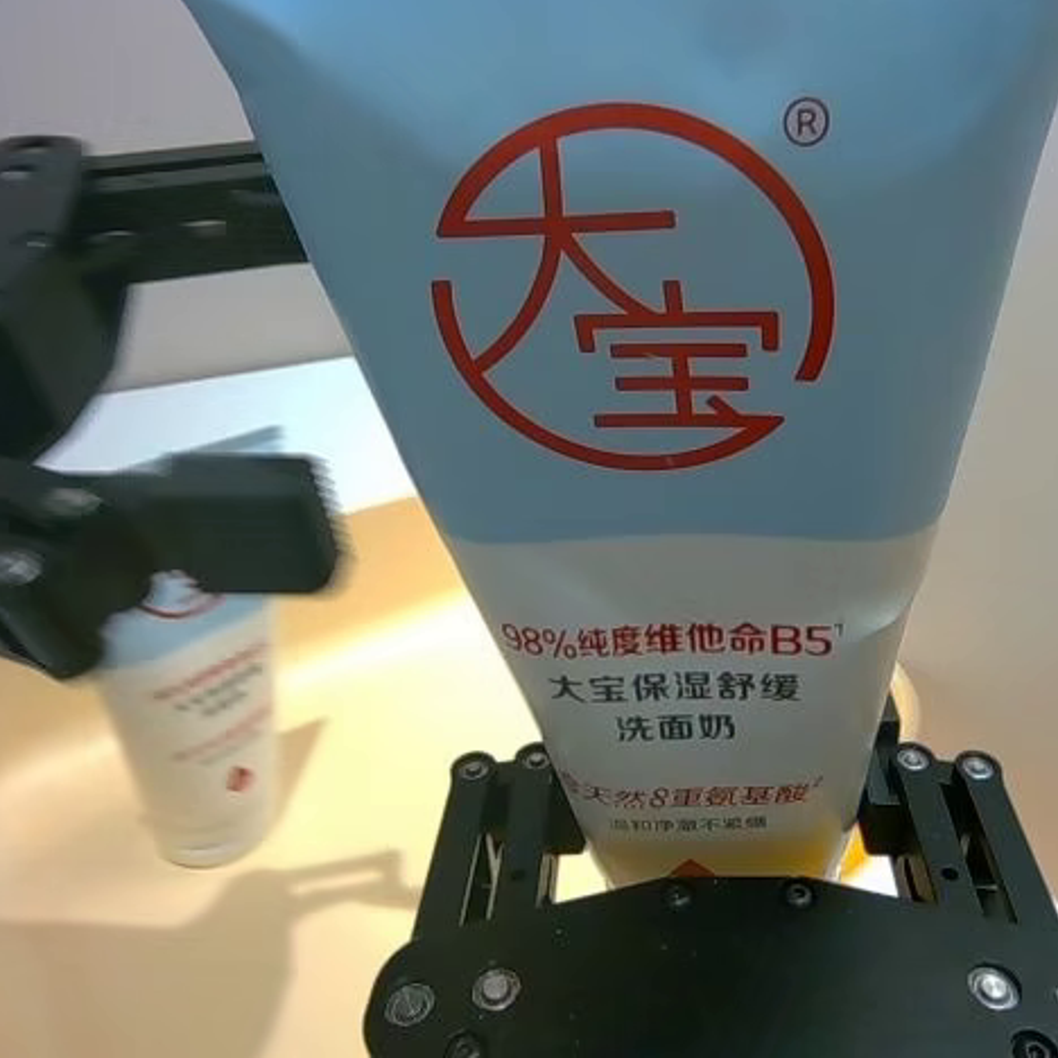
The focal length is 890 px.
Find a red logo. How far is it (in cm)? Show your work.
Position in the image: (692, 414)
Edge pixels: (432, 287), (833, 287)
Size in the image = 833 - 432 = 401 px
True size ≈ 3.6 cm
Depth = focal length * true size / size in the image = 890 * 3.6 / 401 = 8.0 cm
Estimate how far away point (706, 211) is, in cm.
7.5
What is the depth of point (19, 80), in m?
0.578
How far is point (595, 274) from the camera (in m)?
0.080
